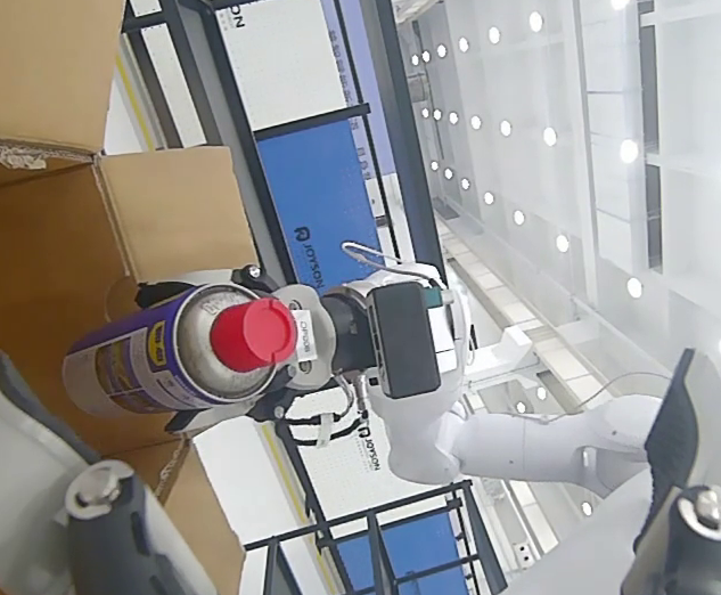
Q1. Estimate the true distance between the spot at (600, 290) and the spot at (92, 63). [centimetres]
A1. 748 centimeters

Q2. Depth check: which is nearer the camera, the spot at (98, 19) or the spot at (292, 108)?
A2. the spot at (98, 19)

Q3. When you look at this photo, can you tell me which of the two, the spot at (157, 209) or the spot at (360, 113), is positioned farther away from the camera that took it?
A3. the spot at (360, 113)

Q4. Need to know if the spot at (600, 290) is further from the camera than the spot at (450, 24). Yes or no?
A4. no

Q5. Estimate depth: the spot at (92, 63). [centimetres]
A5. 37 centimeters

